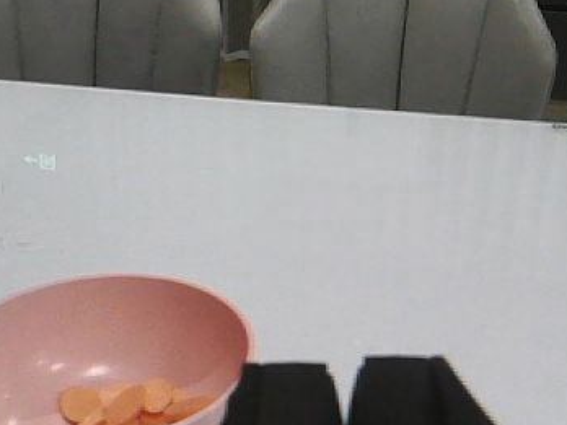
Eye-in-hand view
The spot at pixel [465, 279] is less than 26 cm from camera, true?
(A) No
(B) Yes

A

